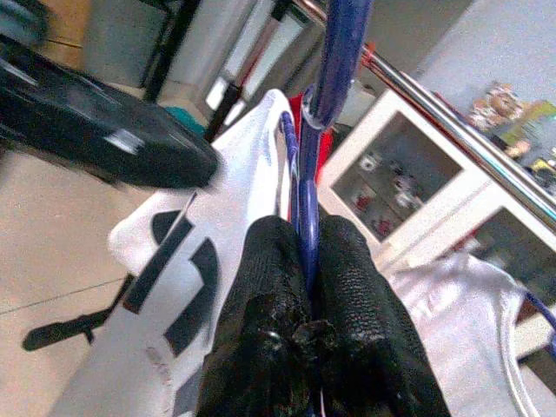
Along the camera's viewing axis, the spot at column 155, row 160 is 11.7 centimeters out.
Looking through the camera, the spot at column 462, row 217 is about 88.1 centimeters away.
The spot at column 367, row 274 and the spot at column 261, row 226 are 2.8 centimeters apart.
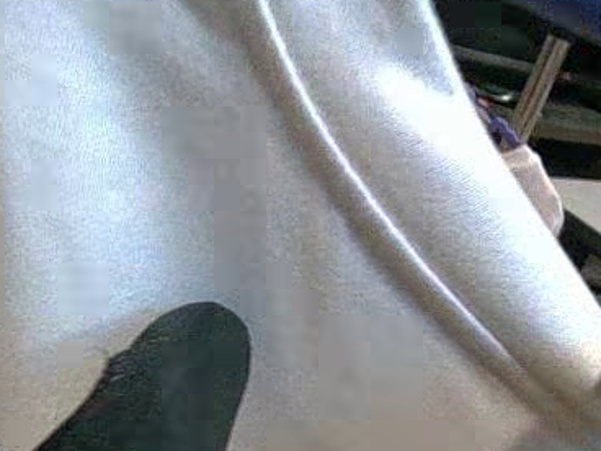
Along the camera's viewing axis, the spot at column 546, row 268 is 9.6 centimeters out.
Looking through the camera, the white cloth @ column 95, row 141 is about 11.0 centimeters away.
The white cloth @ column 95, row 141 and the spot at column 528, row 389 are 7.9 centimeters apart.
